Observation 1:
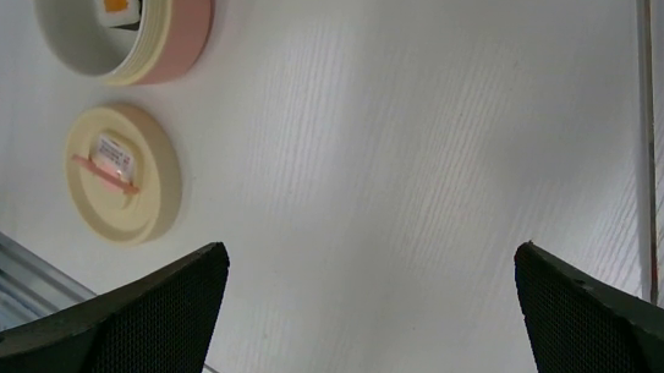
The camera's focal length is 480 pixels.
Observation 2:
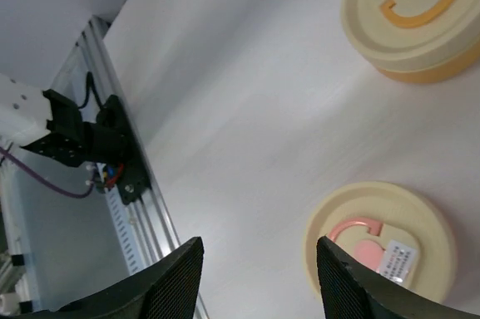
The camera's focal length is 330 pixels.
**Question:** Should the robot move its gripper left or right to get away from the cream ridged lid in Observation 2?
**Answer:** left

